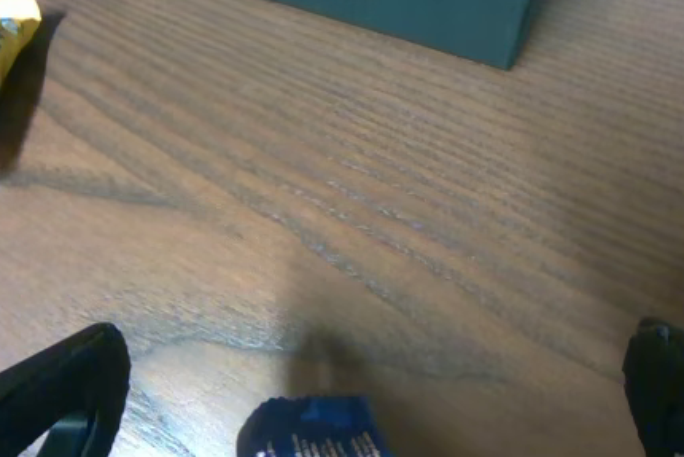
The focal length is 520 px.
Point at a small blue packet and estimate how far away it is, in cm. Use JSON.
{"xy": [315, 427], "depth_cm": 11.9}
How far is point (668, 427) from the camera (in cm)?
8.1
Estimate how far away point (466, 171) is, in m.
0.170
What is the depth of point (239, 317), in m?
0.151
